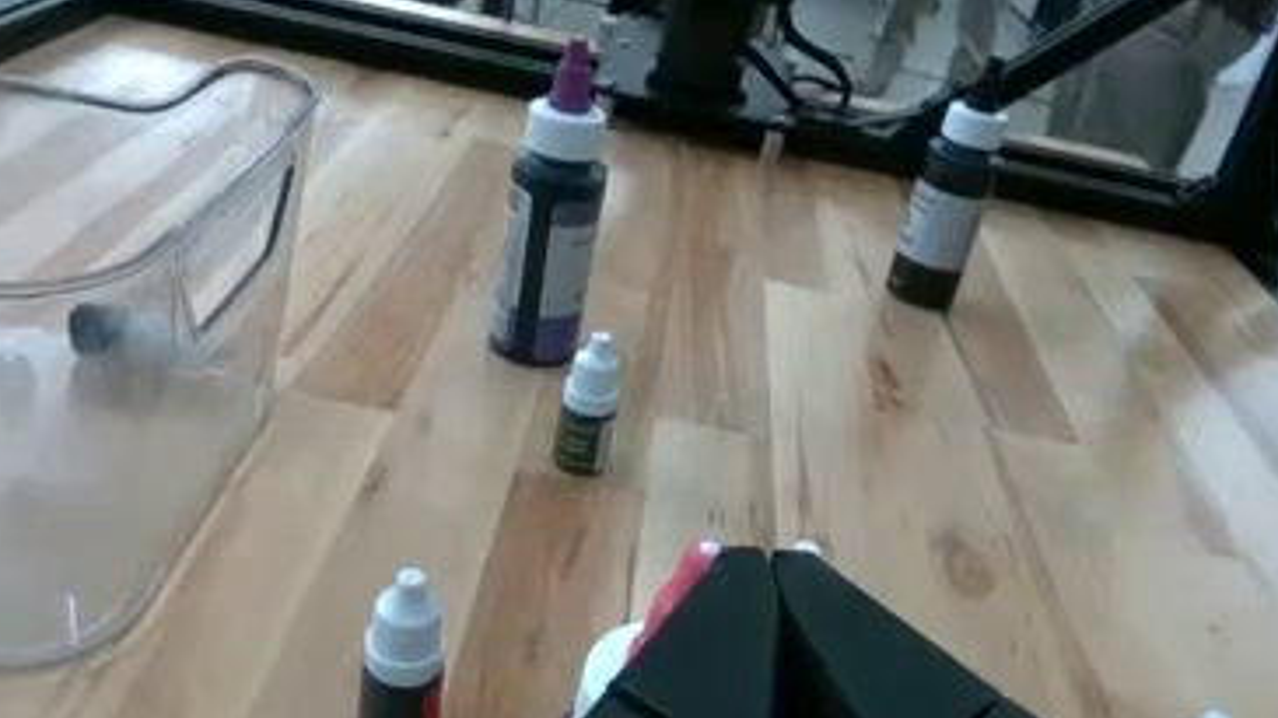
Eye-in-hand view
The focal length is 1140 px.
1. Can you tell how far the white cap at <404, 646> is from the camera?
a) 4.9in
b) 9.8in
b
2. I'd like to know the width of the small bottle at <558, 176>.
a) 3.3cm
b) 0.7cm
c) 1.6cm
a
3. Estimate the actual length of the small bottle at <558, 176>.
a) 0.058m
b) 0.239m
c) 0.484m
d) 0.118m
d
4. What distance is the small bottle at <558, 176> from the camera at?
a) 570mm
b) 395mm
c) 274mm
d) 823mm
b
